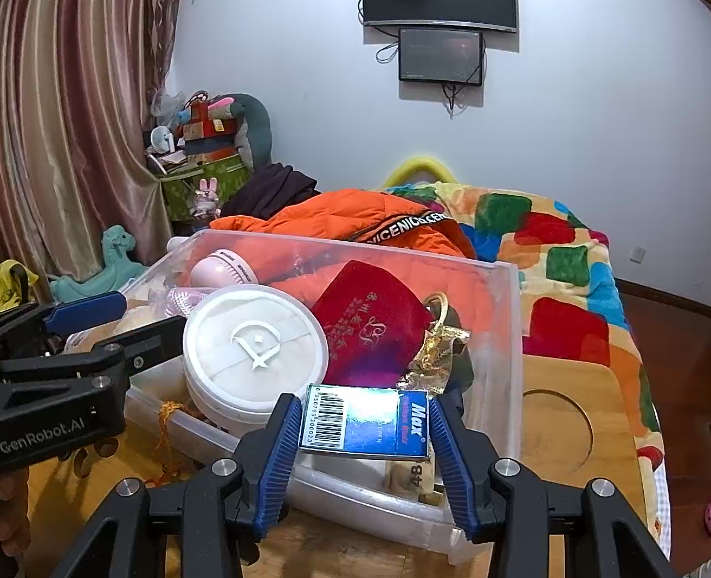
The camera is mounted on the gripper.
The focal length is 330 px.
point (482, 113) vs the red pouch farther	point (482, 113)
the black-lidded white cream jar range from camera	no black-lidded white cream jar visible
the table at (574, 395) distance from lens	0.20 m
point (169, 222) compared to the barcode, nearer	the barcode
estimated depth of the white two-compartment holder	not found
